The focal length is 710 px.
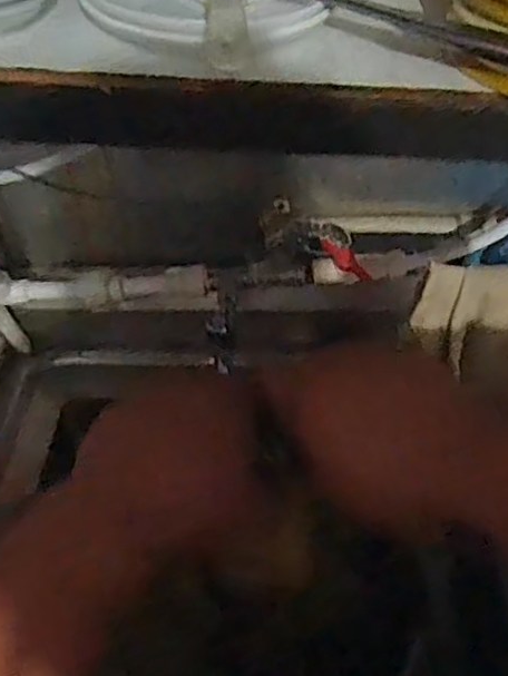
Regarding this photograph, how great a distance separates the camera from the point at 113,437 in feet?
3.006

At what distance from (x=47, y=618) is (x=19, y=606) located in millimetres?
39

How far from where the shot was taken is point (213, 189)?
80.3cm

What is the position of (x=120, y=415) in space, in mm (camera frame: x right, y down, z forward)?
(-169, 99, 928)

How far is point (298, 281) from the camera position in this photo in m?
0.784

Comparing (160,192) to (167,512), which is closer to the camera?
(160,192)

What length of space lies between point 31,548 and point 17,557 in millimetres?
21

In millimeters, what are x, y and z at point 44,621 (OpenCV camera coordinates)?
(-223, 304, 790)

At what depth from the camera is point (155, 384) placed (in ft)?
3.141

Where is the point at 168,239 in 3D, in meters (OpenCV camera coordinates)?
(-0.103, -0.121, 0.878)

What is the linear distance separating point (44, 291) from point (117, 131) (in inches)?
8.24

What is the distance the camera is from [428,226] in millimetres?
829

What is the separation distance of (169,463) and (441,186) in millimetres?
491

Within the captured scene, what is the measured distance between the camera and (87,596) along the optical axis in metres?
0.829

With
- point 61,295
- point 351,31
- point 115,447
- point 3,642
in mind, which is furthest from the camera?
point 115,447

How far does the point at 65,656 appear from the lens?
796 mm

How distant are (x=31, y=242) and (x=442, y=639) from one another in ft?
2.092

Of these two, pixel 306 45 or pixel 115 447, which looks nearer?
pixel 306 45

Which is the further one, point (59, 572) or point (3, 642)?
point (59, 572)

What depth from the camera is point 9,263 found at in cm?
88.1

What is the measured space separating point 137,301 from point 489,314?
0.419m

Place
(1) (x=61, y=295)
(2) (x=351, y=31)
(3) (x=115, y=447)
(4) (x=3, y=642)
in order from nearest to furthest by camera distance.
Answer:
(4) (x=3, y=642)
(2) (x=351, y=31)
(1) (x=61, y=295)
(3) (x=115, y=447)

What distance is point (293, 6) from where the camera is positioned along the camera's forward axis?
436 mm
